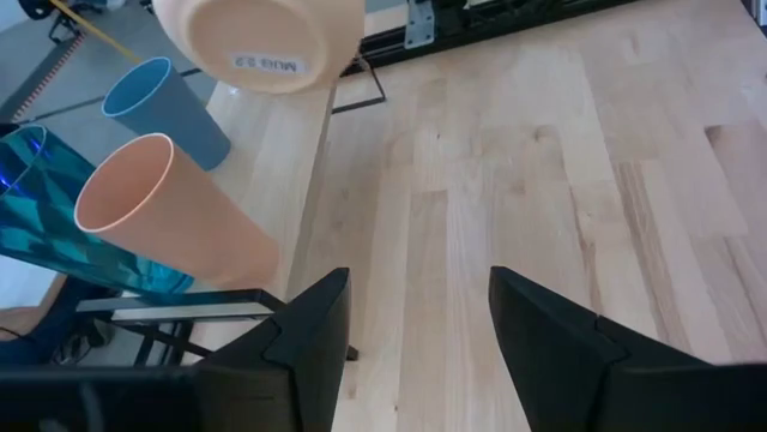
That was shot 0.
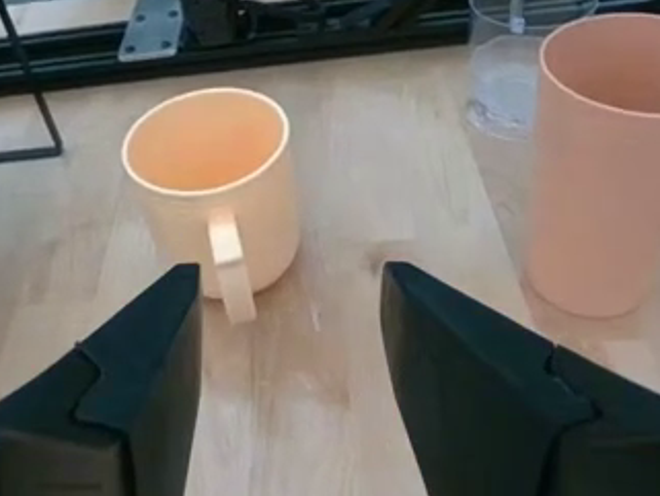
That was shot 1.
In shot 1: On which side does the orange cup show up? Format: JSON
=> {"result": "right"}
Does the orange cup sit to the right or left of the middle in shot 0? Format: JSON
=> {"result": "left"}
